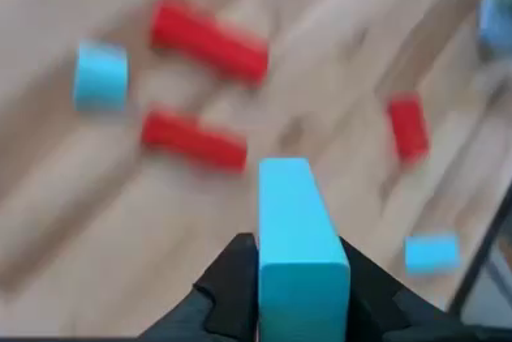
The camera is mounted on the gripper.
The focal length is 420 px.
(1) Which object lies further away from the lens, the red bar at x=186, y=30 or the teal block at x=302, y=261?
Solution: The red bar
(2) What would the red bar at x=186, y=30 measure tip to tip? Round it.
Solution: 9 centimeters
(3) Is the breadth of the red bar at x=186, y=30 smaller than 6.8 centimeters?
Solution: Yes
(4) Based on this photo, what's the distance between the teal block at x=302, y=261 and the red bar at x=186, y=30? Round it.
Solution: 26 centimeters
